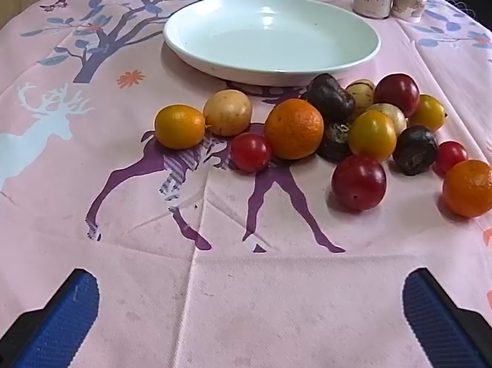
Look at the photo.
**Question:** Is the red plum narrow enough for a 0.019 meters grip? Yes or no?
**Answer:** no

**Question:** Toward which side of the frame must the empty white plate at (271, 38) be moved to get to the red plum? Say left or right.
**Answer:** right

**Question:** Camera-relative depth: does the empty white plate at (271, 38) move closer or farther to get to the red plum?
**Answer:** closer

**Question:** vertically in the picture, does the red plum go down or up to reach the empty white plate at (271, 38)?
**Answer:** up

